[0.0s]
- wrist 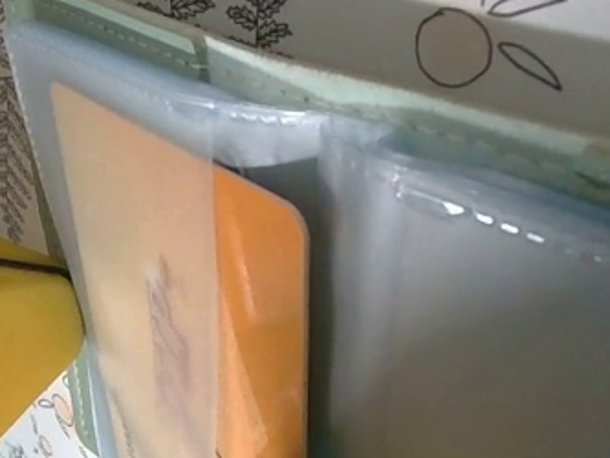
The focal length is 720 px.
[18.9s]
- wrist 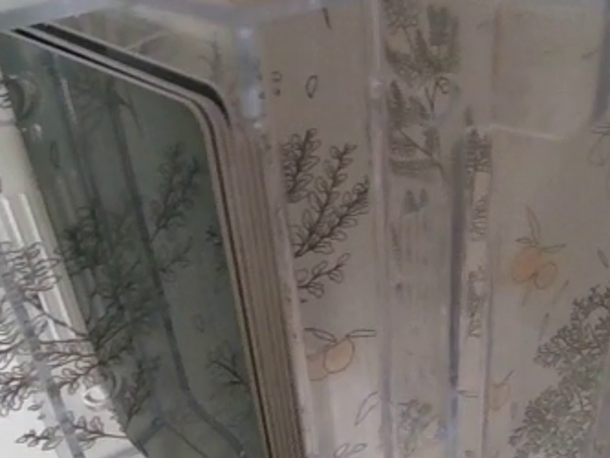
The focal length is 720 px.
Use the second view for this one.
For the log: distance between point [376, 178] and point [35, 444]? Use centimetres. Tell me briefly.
A string stretched from point [376, 178] to point [35, 444] would measure 8.9cm.

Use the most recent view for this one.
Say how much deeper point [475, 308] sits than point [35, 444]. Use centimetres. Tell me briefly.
Measured from the camera, point [475, 308] sits behind point [35, 444] by 5.3cm.

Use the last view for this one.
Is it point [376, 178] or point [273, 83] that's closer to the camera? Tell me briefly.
Depth-wise, of point [376, 178] and point [273, 83], the nearer is point [273, 83].

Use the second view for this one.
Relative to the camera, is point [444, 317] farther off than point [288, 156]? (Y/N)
Y

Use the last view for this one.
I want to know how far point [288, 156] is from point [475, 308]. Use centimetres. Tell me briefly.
The distance separating point [288, 156] and point [475, 308] is roughly 7.9cm.

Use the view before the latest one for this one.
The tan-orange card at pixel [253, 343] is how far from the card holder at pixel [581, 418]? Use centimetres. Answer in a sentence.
Taking depth into account, the card holder at pixel [581, 418] and the tan-orange card at pixel [253, 343] are 4.0cm apart.

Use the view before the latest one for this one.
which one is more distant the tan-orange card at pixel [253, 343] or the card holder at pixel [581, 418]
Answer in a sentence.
Between the card holder at pixel [581, 418] and the tan-orange card at pixel [253, 343], the one that lies farther from the camera is the tan-orange card.

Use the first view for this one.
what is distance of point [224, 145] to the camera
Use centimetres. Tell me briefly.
Along the camera's viewing axis, point [224, 145] is 8.5cm out.

